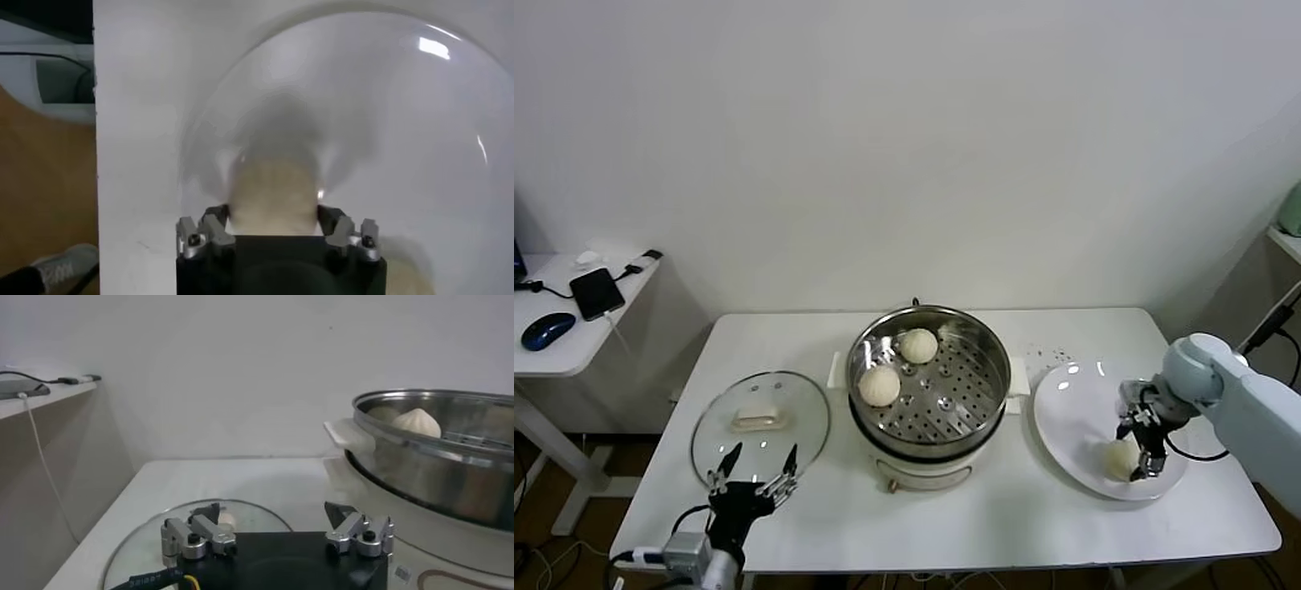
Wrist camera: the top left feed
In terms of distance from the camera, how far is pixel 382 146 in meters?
0.24

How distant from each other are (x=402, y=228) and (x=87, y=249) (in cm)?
113.0

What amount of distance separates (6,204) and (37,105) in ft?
1.76

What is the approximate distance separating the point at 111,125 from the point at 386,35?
0.26m

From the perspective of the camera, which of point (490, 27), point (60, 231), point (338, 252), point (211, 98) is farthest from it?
point (60, 231)

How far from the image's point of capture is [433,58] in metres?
0.22

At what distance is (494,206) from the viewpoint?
0.780 feet

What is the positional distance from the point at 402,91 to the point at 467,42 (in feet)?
0.20

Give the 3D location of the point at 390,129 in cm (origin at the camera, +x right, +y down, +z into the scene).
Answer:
(11.7, -1.7, 23.6)

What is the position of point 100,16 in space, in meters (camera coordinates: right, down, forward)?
(-0.149, -0.124, 0.243)

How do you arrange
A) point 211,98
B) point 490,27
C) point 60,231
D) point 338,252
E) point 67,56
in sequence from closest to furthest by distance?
point 338,252 → point 211,98 → point 490,27 → point 67,56 → point 60,231

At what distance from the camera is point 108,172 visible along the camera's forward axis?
0.808ft

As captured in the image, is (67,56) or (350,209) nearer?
(350,209)

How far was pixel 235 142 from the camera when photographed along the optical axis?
0.23 m

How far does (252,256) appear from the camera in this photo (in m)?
0.14

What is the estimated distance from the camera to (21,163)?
1.00 m

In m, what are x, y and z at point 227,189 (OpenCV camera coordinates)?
(-0.029, 0.036, 0.233)

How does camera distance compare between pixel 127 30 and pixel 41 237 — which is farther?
pixel 41 237

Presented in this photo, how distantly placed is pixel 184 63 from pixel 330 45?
0.13m

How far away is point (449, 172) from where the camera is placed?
9.36 inches

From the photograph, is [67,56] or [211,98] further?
[67,56]

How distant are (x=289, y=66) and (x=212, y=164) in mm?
106

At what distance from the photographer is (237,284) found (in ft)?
0.40
